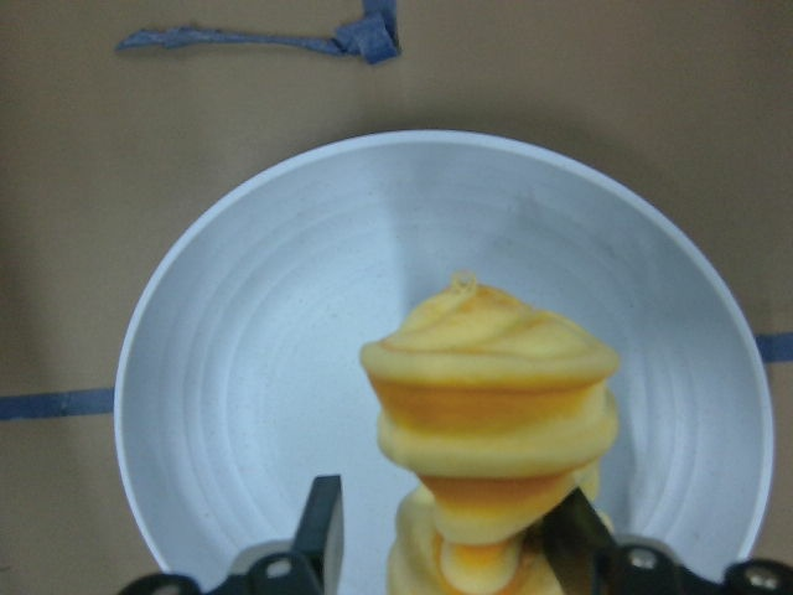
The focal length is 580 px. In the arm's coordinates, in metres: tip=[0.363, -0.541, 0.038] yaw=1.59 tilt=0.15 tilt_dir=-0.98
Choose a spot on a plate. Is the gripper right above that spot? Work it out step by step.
Plate: at (245, 399)
Spot straight below the gripper: (441, 505)
Error right in the picture ≈ -0.072 m
Error up in the picture ≈ 0.014 m
Picture right, in the arm's axes = (cos(yaw), sin(yaw)) = (cos(1.59), sin(1.59)) = (-0.019, 1.000)
Picture up, in the arm's axes = (-sin(yaw), cos(yaw)) = (-1.000, -0.019)
Move = error right × picture right + error up × picture up = -0.072 × (-0.019, 1.000) + 0.014 × (-1.000, -0.019) = (-0.013, -0.072) m
Target = tip + move = (0.363, -0.541) + (-0.013, -0.072) = (0.350, -0.613) m
Length of the move = √((-0.013)² + (-0.072)²) = 0.073 m
Lined up (within 0.02 m)? 0.073 ≥ 0.02, so no
